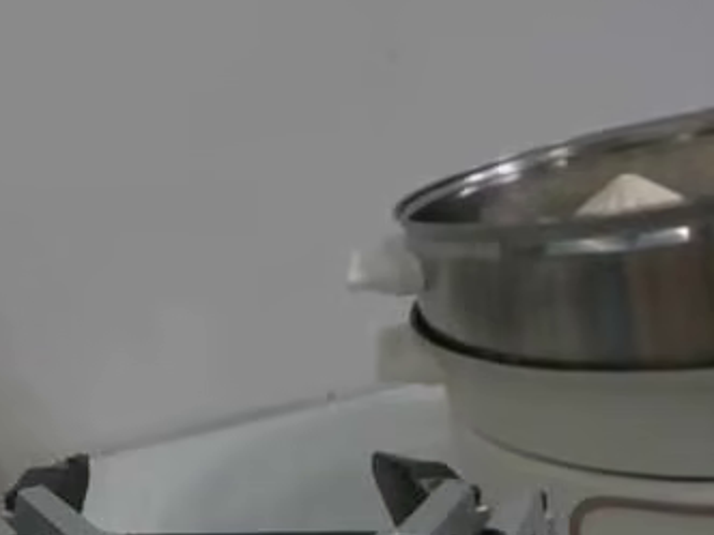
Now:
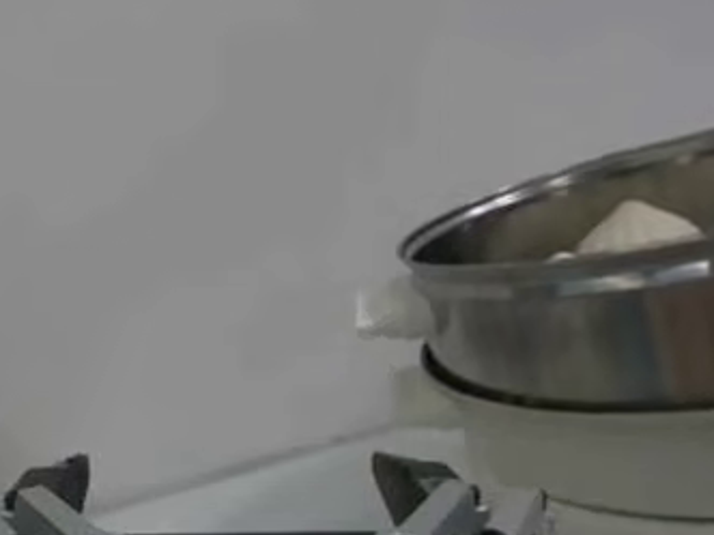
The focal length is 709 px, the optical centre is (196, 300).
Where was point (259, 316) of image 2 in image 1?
[260, 272]
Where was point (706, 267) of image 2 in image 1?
[686, 233]
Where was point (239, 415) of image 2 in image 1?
[235, 368]
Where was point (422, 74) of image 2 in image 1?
[438, 37]
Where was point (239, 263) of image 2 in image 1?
[244, 218]
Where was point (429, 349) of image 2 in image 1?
[418, 307]
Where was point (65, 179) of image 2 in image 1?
[76, 125]
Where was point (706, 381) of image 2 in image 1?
[676, 344]
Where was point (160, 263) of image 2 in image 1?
[166, 213]
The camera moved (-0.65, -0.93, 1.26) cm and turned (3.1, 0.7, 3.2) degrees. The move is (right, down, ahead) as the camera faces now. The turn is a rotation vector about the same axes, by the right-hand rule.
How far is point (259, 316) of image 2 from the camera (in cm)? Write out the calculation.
In image 1: (260, 272)
Lens distortion: small
Without the rotation = (260, 272) rotated by (-3.1, -0.7, -3.2) degrees = (251, 307)
Shift in y = 307 - 316 = -9 px, too small to triangulate
Estimated depth: about 71.2 cm
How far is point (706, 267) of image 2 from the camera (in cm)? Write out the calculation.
In image 1: (686, 233)
Lens distortion: too large to triangulate
Estimated depth: about 26.9 cm
